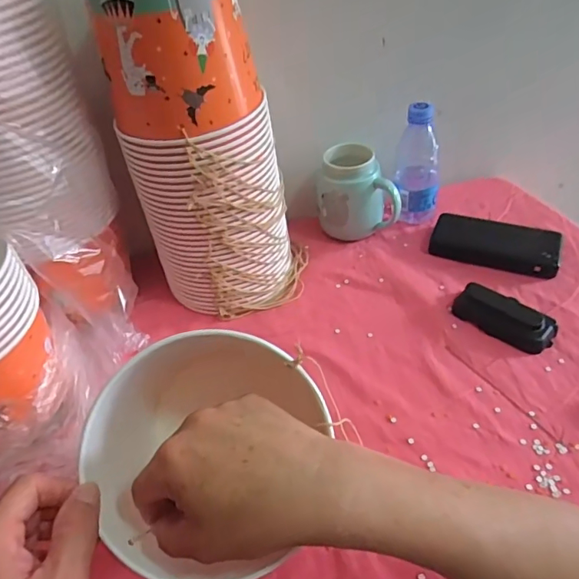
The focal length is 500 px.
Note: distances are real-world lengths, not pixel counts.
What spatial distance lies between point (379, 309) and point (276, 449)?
13.61 inches

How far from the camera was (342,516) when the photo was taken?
0.259 m

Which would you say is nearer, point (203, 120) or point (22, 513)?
point (22, 513)

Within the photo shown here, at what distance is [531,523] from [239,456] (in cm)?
17.4

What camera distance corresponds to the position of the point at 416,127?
646 mm

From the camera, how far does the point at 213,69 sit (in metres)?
0.449

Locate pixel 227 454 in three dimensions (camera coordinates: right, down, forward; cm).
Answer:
(-3.4, 9.2, 27.6)

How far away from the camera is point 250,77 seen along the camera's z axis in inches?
19.18

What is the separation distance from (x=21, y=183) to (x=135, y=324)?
0.759ft

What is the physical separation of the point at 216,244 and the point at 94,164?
0.487 feet

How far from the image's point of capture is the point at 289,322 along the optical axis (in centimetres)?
59.1

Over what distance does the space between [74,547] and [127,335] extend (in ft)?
1.023

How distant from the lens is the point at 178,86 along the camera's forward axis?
443mm

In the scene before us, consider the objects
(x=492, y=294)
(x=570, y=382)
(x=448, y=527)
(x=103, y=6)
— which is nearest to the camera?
(x=448, y=527)

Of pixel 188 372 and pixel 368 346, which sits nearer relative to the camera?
pixel 188 372

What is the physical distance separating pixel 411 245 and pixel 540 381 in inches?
9.76

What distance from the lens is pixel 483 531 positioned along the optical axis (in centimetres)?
27.3

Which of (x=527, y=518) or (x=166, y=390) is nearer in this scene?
(x=527, y=518)

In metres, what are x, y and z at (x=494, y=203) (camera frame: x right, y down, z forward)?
(0.306, -0.129, 0.740)

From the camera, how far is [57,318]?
538mm

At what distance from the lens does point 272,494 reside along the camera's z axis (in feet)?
0.864

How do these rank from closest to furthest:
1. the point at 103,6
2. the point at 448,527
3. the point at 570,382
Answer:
the point at 448,527 < the point at 103,6 < the point at 570,382

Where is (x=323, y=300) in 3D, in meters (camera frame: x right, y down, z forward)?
(0.043, 0.014, 0.618)
